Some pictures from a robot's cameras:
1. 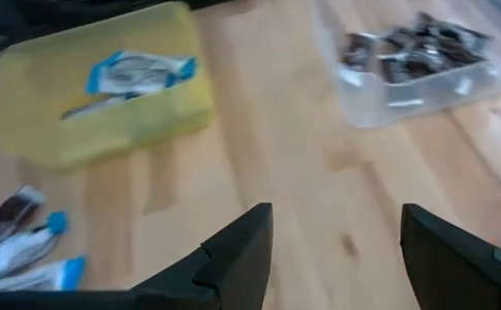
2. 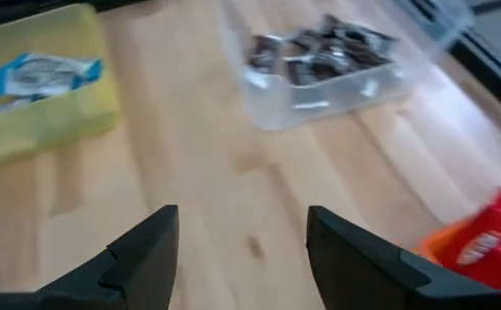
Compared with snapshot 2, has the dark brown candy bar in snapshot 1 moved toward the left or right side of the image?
right

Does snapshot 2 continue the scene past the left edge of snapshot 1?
no

